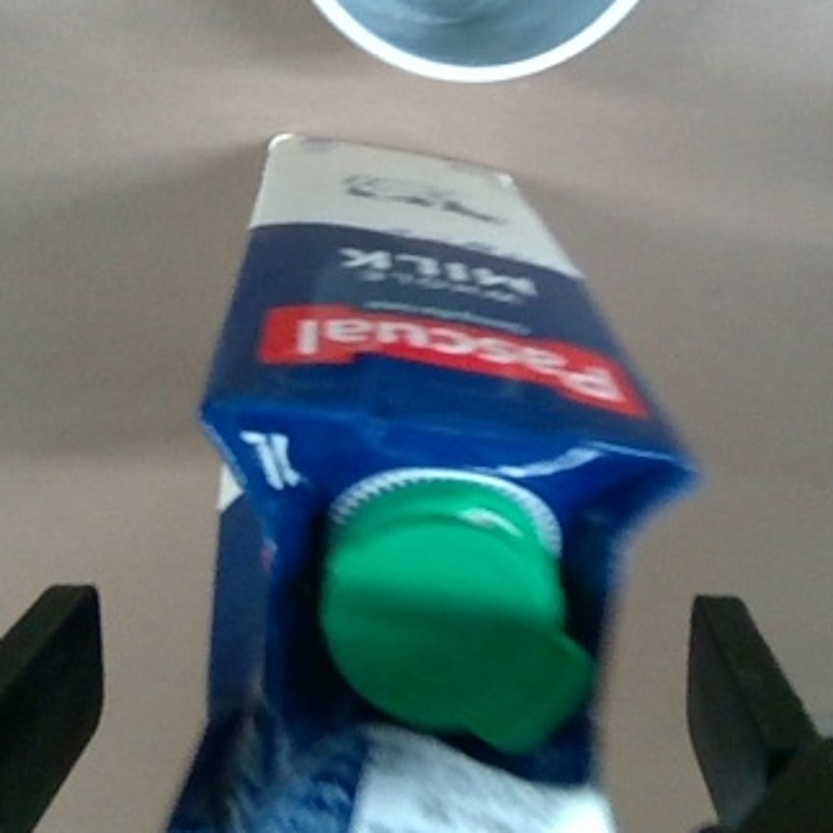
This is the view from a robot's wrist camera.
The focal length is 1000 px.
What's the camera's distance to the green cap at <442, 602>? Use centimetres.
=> 13.2 centimetres
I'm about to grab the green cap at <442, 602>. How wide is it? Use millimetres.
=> 32 millimetres
